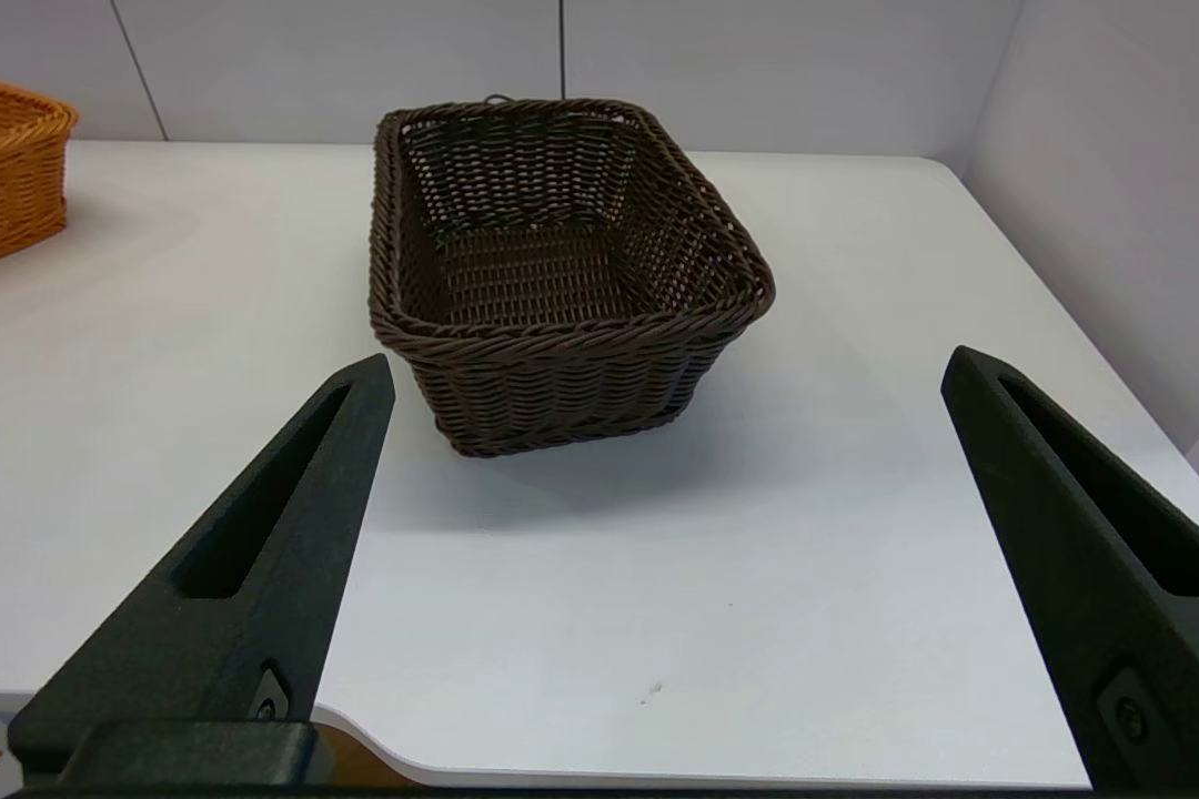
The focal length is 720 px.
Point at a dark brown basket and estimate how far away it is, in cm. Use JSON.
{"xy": [572, 275], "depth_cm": 52.9}
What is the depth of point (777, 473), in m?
0.382
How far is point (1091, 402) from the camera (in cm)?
43.1
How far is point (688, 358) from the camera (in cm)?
35.6
